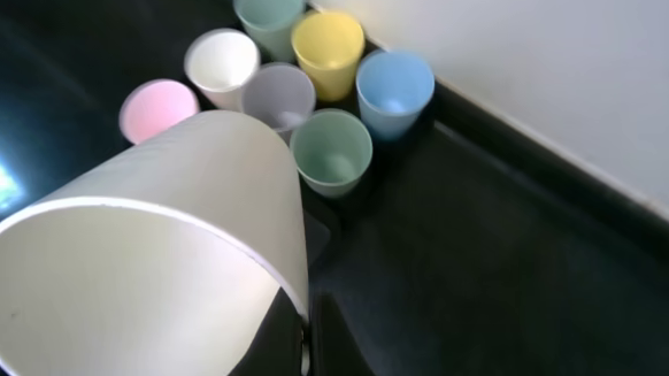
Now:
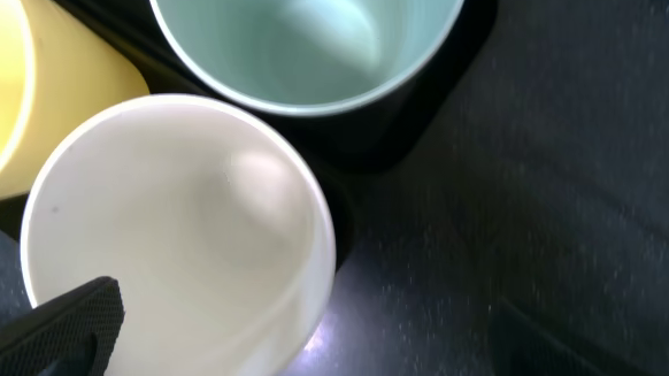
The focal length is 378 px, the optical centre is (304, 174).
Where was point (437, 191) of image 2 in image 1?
[373, 231]
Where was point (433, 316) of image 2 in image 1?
[371, 286]
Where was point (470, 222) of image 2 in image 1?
[387, 245]
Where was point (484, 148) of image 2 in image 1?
[393, 214]
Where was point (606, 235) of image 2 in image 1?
[444, 254]
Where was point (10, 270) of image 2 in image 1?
hidden
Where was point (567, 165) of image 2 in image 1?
[427, 223]
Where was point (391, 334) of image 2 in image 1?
[352, 294]
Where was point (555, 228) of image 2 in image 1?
[423, 249]
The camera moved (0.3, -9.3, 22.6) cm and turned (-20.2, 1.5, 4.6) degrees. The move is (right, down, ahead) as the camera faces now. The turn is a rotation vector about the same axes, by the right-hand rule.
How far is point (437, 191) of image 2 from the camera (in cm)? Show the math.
Same point in image 1: (373, 231)
Lens distortion: small
Without the rotation = (373, 231) rotated by (20.2, -1.5, -4.6) degrees = (362, 91)
Parallax in y = 91 − 191 = -100 px
Pixels from centre = 91 − 174 = -83 px
Depth = (focal length × move down − pixels from centre × move ahead) ÷ parallax = (378 × (-9.3) − (-83) × 22.6) ÷ (-100) = (-3515.4 − (-1875.8)) ÷ (-100) = -1639.6 ÷ (-100) = 16.4 cm
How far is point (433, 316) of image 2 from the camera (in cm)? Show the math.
Same point in image 1: (371, 286)
Lens distortion: small
Without the rotation = (371, 286) rotated by (20.2, -1.5, -4.6) degrees = (362, 144)
Parallax in y = 144 − 316 = -172 px
Pixels from centre = 144 − 174 = -30 px
Depth = (focal length × move down − pixels from centre × move ahead) ÷ parallax = (378 × (-9.3) − (-30) × 22.6) ÷ (-172) = (-3515.4 − (-678)) ÷ (-172) = -2837.4 ÷ (-172) = 16.5 cm
